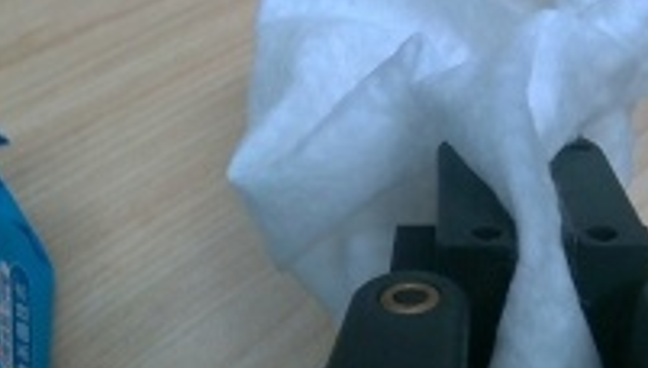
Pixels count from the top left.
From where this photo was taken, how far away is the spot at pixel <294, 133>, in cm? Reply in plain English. Along the camera's viewing axis, the spot at pixel <294, 133> is 11.3 cm out.
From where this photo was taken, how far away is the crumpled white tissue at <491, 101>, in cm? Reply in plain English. Along the camera's viewing axis, the crumpled white tissue at <491, 101> is 8.7 cm out.
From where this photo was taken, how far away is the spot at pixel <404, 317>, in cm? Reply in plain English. Along the camera's viewing axis, the spot at pixel <404, 317> is 7.0 cm out.
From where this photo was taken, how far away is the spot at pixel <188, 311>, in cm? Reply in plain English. Along the camera's viewing axis, the spot at pixel <188, 311> is 15.3 cm out.
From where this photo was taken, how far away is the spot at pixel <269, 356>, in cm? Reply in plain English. Along the camera's viewing axis, the spot at pixel <269, 356> is 14.6 cm out.
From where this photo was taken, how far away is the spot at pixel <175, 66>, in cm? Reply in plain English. Along the camera's viewing axis, the spot at pixel <175, 66> is 18.5 cm out.
